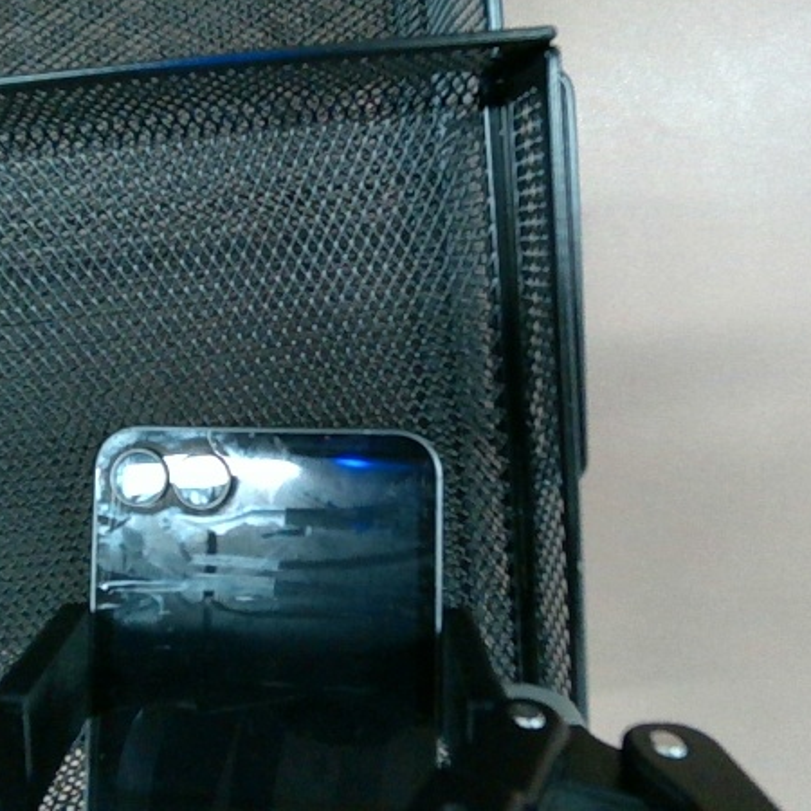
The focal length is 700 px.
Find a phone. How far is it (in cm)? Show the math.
Location: (265, 559)
Endpoints: (94, 617), (438, 621)
Apparent size = sqrt((438 - 94)**2 + (621 - 617)**2) = 344 px
Physical size ~ 7.3 cm
Distance from the camera = focal length * physical size / apparent size = 700 * 7.3 / 344 = 14.9 cm
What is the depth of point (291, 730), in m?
0.146
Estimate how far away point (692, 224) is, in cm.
27.9
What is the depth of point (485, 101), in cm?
14.1
